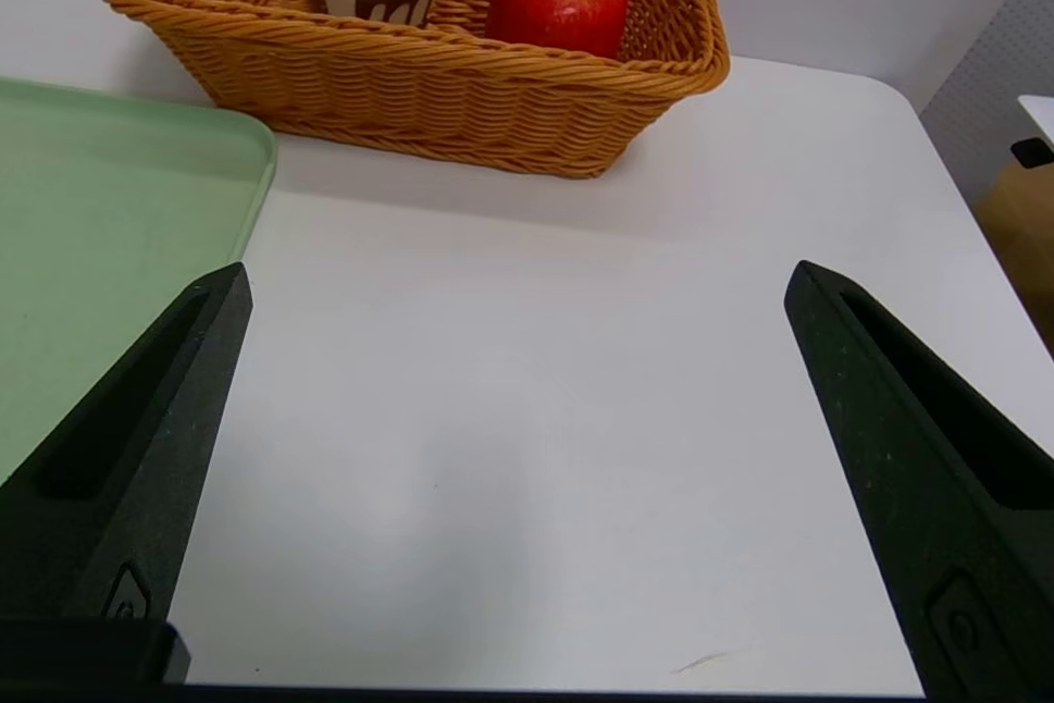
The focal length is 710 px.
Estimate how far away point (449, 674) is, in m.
0.226
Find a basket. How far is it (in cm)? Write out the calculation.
Location: (432, 91)
Opposite edges: (169, 48), (726, 48)
Apparent span = 726 - 169 = 557 px
Physical span ~ 26.7 cm
Depth = focal length * physical span / apparent span = 710 * 26.7 / 557 = 34.0 cm
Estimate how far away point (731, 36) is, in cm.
50.2
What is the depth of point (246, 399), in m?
0.284
